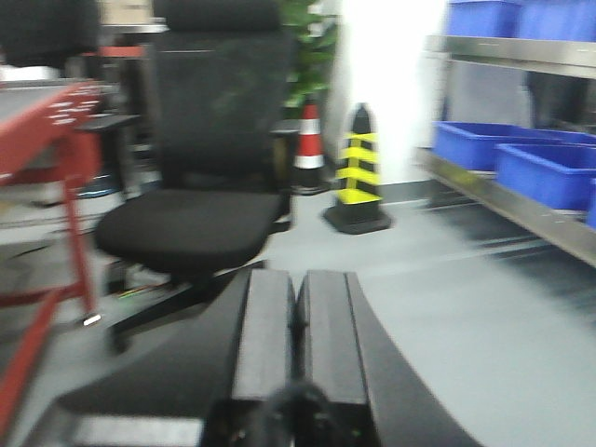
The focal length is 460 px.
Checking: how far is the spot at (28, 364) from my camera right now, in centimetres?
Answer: 127.2
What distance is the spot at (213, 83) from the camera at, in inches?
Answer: 61.3
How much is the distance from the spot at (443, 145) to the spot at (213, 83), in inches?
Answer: 47.3
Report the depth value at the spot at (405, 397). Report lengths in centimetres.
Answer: 7.5
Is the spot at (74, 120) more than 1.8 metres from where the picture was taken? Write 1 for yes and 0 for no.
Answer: 0
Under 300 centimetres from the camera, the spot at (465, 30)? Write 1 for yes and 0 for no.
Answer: 1
